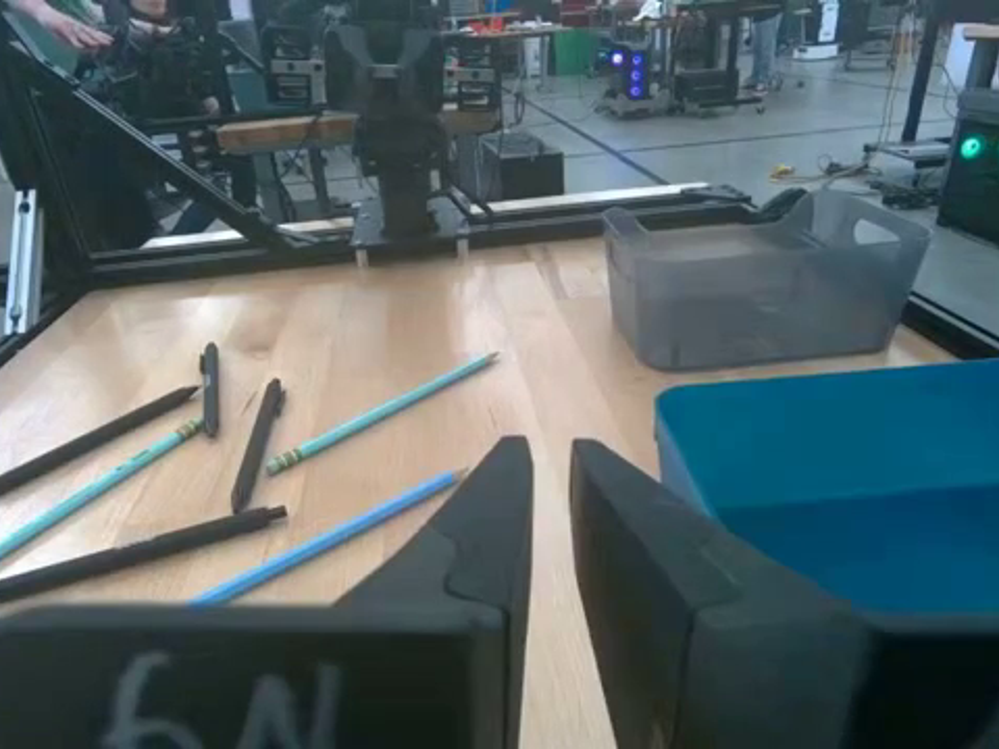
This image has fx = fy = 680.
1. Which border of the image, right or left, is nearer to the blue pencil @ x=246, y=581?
Left.
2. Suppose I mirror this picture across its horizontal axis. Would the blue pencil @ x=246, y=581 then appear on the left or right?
Left.
